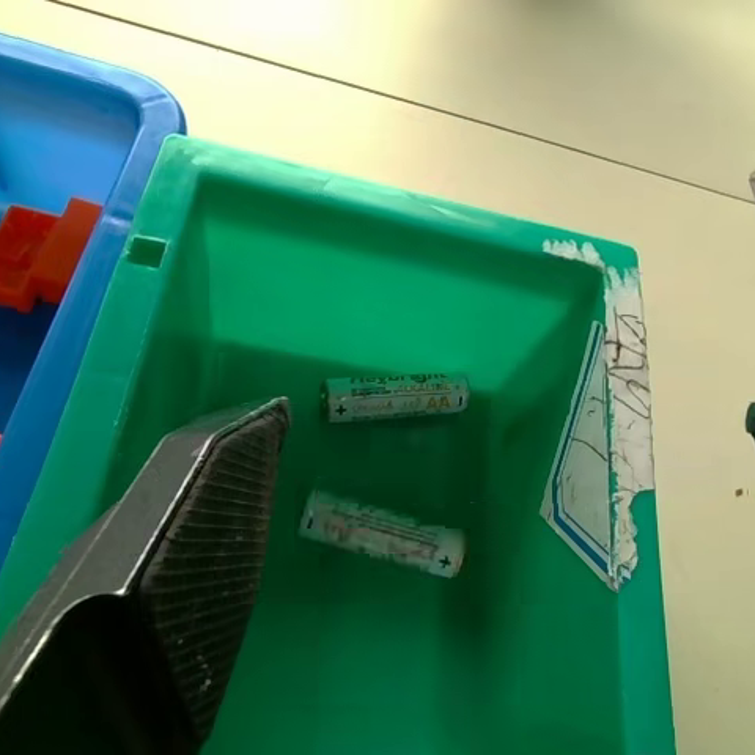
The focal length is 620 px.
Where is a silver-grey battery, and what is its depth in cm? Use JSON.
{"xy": [386, 397], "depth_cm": 19.9}
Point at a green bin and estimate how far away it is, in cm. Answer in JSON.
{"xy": [271, 279], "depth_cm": 16.8}
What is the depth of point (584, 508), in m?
0.144
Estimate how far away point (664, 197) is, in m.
0.306
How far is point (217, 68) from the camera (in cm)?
25.9
